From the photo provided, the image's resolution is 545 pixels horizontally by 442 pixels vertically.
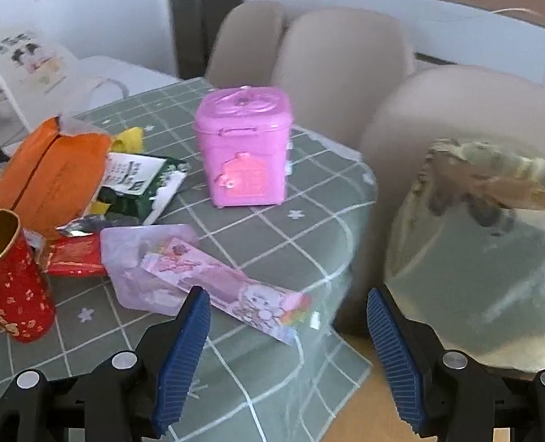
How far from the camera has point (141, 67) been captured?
2.642 feet

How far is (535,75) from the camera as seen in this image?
2.060ft

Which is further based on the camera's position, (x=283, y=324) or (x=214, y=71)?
(x=214, y=71)

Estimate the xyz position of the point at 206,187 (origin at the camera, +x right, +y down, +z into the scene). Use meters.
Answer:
(-0.069, -0.035, 0.356)

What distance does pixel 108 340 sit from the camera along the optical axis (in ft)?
0.719

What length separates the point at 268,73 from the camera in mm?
1053

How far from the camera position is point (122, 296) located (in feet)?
0.788

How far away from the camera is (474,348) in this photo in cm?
23.3

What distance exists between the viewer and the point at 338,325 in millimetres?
436

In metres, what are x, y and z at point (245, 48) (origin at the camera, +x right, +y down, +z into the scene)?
(-0.102, -0.616, 1.129)

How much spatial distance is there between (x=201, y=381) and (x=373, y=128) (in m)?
0.338

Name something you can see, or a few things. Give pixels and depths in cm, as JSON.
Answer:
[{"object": "pink wrapper", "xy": [231, 285], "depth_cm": 23.4}, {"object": "tilted red cup", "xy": [3, 279], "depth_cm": 16.9}, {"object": "tabletop", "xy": [264, 368], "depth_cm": 20.8}]

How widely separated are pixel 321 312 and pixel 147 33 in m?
2.262

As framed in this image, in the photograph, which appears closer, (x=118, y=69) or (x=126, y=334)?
(x=126, y=334)

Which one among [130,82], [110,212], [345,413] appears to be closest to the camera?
[110,212]

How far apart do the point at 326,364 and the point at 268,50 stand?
98.7 cm

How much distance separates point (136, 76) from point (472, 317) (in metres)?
0.820

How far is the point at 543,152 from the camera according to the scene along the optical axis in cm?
31.2
